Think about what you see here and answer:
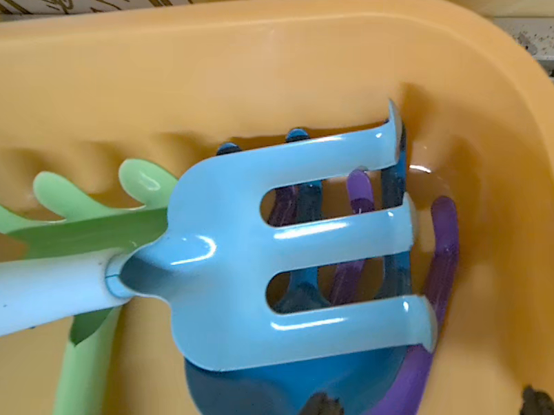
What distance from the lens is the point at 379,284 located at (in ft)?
0.503

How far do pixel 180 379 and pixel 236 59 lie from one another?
10.2cm

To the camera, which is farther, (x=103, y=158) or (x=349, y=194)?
(x=103, y=158)

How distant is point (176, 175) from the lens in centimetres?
18.8

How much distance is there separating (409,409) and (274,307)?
5.0 cm

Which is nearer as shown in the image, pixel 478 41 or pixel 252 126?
pixel 478 41

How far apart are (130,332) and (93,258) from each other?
0.106 feet

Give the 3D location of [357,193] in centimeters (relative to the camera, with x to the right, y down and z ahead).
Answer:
(2.7, -0.5, 15.6)

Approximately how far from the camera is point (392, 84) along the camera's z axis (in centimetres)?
13.5

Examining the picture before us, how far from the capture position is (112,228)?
188 millimetres

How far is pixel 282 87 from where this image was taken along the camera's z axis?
14.6 centimetres

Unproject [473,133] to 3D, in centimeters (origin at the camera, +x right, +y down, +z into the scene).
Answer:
(5.9, -2.0, 13.0)

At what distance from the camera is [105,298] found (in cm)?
16.8

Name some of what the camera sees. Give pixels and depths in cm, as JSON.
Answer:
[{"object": "storage box", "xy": [244, 25], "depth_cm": 12.7}]

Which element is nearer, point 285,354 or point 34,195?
point 285,354

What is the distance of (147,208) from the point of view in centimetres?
18.6

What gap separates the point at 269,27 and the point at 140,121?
0.062 meters

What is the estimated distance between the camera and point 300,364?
0.151 m
